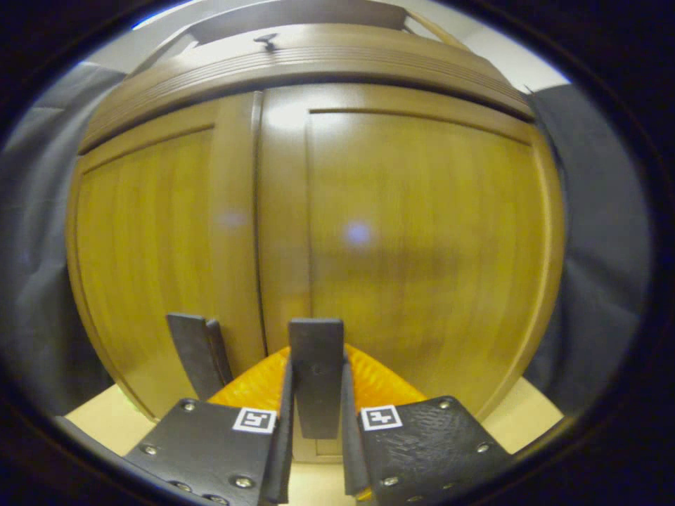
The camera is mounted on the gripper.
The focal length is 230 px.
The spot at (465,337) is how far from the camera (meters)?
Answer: approximately 0.152 meters
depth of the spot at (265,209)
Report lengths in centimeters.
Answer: approximately 12.8 centimeters
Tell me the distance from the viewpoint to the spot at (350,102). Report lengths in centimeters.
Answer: approximately 12.0 centimeters
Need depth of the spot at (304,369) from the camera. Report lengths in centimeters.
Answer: approximately 10.3 centimeters
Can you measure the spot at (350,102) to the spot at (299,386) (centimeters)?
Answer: approximately 20.1 centimeters
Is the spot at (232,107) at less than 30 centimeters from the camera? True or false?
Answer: true
